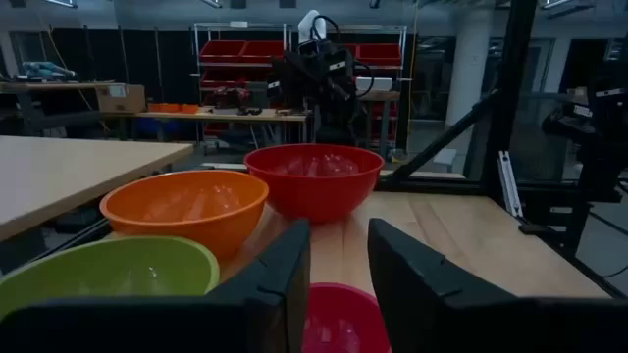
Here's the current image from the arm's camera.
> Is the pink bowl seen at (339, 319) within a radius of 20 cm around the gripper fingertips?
No
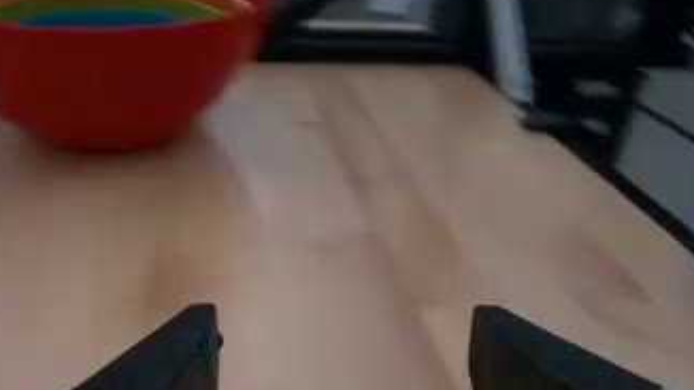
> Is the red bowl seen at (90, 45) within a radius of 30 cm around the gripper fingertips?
No
